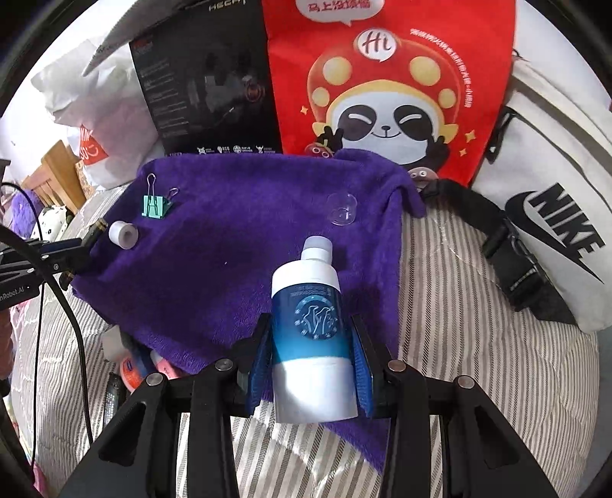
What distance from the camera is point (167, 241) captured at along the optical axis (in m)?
0.216

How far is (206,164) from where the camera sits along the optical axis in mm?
249

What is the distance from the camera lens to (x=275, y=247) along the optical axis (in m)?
0.202

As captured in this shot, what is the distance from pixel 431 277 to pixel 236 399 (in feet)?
0.580

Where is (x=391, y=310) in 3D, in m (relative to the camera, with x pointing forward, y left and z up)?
(0.133, -0.049, -0.030)

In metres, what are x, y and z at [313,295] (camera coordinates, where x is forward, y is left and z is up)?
(0.101, -0.001, -0.015)

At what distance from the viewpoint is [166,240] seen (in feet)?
0.711

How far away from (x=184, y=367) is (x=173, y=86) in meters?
0.320

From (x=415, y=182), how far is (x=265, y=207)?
6.49 inches

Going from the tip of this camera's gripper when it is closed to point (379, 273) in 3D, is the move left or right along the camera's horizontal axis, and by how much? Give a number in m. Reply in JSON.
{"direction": "right", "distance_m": 0.047}

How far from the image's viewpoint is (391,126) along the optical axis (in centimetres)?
19.2

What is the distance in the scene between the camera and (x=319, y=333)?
9.3 cm

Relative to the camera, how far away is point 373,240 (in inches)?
7.70

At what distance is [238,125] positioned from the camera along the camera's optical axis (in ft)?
0.821

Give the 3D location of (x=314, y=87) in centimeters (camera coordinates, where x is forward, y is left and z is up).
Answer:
(18.1, -0.3, 16.4)

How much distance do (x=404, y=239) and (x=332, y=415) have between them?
171 millimetres

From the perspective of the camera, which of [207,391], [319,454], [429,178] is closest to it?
[207,391]

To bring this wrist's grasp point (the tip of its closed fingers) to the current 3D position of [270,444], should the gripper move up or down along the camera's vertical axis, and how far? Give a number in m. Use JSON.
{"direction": "down", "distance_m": 0.085}

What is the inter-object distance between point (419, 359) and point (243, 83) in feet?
1.029

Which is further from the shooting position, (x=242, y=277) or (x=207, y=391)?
(x=242, y=277)

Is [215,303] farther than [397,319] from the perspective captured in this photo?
Yes

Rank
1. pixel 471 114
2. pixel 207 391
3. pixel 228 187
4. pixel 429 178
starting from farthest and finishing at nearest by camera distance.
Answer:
1. pixel 228 187
2. pixel 429 178
3. pixel 471 114
4. pixel 207 391

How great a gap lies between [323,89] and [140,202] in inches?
10.35

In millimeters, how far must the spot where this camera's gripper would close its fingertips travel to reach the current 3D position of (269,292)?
60

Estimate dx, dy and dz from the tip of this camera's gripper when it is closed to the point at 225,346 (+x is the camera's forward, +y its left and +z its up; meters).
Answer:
(0.026, 0.063, -0.026)

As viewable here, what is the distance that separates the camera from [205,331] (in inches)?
6.38

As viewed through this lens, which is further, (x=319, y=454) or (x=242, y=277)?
(x=242, y=277)
